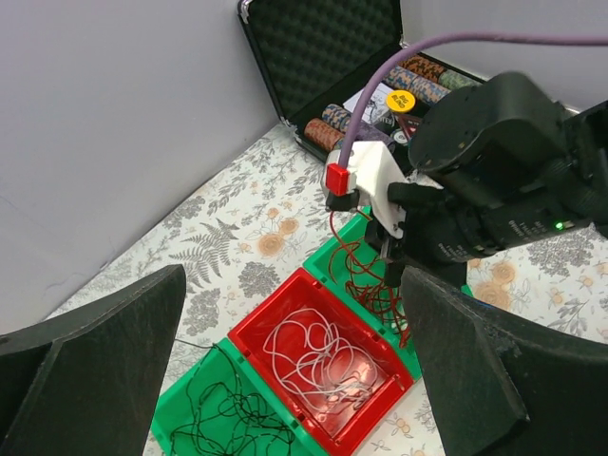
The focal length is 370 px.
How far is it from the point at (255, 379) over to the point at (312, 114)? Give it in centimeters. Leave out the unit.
44.7
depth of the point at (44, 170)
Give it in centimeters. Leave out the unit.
45.2
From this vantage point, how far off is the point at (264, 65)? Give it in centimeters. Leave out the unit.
56.8
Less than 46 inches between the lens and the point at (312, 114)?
Yes.
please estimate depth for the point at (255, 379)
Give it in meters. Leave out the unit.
0.398
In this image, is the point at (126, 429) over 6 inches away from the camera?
No.
